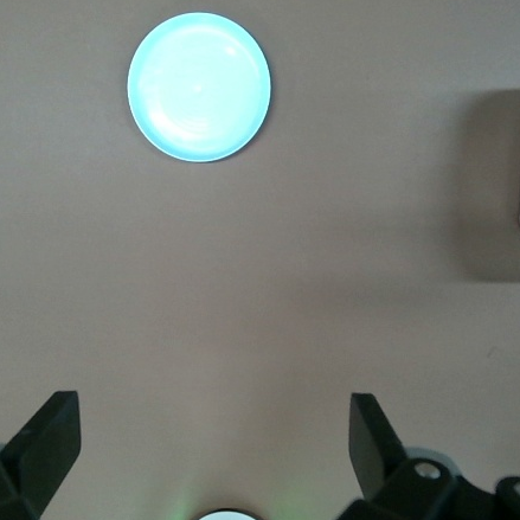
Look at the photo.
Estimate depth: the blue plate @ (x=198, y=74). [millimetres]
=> About 599 mm.
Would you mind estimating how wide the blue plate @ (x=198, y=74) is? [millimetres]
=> I'd put it at 185 mm.
